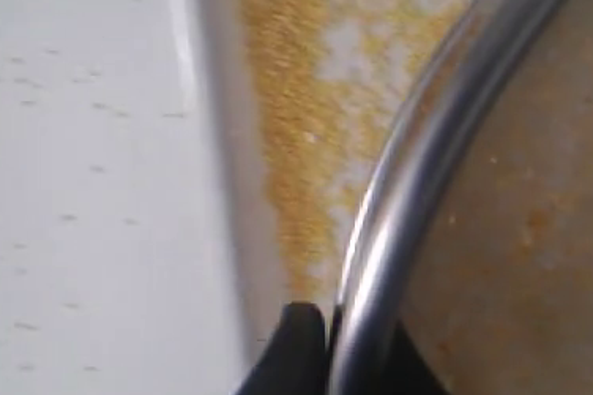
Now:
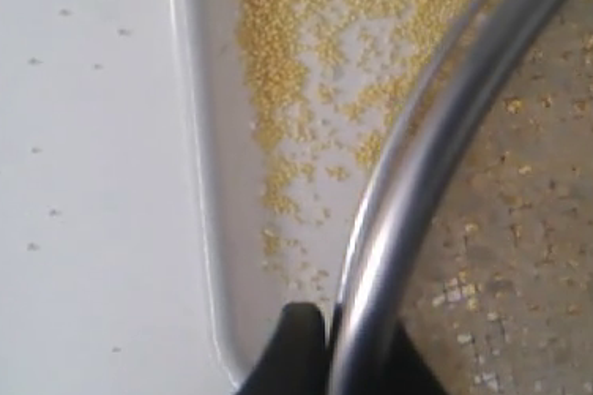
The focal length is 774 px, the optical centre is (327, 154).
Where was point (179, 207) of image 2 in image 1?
[207, 360]
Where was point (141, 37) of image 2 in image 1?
[167, 191]
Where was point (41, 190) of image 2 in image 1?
[70, 346]
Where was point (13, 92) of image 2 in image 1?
[43, 249]
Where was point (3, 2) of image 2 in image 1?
[34, 163]
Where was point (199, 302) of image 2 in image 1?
out of view
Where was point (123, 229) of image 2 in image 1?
[151, 384]
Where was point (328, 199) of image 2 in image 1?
hidden
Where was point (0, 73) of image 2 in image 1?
[31, 231]
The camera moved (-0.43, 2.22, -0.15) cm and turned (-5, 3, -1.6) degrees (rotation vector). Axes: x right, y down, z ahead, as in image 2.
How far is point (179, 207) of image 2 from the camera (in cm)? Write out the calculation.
Match in image 1: (207, 360)
Lens distortion: small
With the camera's turn undone = (207, 360) rotated by (5, -3, 1.6) degrees = (163, 287)
Disparity in y = 287 - 207 = 80 px
Pixels from centre = 287 - 154 = 133 px
Depth = (focal length * move down - pixels from centre * move ahead) / disparity = (774 * 2.22 - 133 * (-0.15)) / 80 = (1718.28 - (-19.95)) / 80 = 1738.23 / 80 = 21.7 cm
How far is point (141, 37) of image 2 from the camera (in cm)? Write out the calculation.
Match in image 1: (167, 191)
Lens distortion: small
With the camera's turn undone = (167, 191) rotated by (5, -3, 1.6) degrees = (124, 118)
Disparity in y = 118 - 37 = 81 px
Pixels from centre = 118 - 154 = -36 px
Depth = (focal length * move down - pixels from centre * move ahead) / disparity = (774 * 2.22 - (-36) * (-0.15)) / 81 = (1718.28 - 5.4) / 81 = 1712.88 / 81 = 21.1 cm
